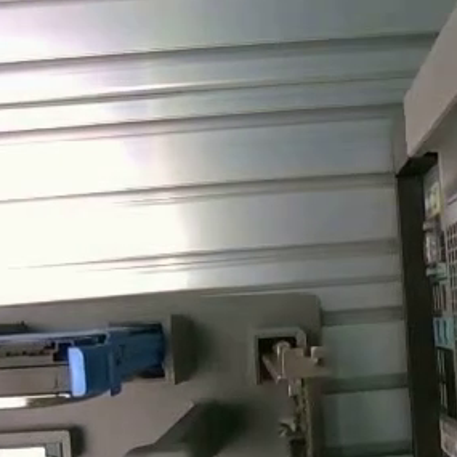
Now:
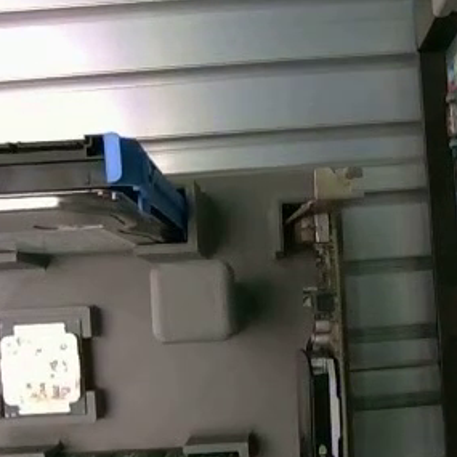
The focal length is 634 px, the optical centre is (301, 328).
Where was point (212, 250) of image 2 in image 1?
[191, 371]
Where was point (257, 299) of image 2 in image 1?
[237, 417]
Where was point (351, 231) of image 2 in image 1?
[330, 350]
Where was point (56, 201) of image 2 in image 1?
[24, 401]
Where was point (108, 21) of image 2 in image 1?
[88, 142]
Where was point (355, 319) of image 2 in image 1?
[334, 437]
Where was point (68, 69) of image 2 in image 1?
[48, 189]
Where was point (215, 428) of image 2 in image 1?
out of view
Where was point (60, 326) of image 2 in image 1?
[40, 450]
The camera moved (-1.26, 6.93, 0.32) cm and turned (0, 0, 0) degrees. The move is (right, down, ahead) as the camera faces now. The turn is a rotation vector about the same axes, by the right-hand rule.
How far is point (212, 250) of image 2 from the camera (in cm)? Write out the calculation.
Same point in image 1: (191, 371)
Lens distortion: small
Without the rotation = (191, 371) rotated by (0, 0, 0) degrees = (191, 371)
Disparity in y = 371 - 250 = 121 px
Pixels from centre = 371 - 328 = 43 px
Depth = (focal length * move down - pixels from centre * move ahead) / disparity = (634 * 6.93 - 43 * 0.32) / 121 = (4393.62 - 13.76) / 121 = 4379.86 / 121 = 36.2 cm
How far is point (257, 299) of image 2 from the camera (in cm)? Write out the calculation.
Same point in image 1: (237, 417)
Lens distortion: small
Without the rotation = (237, 417) rotated by (0, 0, 0) degrees = (237, 417)
Disparity in y = 417 - 299 = 118 px
Pixels from centre = 417 - 328 = 89 px
Depth = (focal length * move down - pixels from centre * move ahead) / disparity = (634 * 6.93 - 89 * 0.32) / 118 = (4393.62 - 28.48) / 118 = 4365.14 / 118 = 37.0 cm
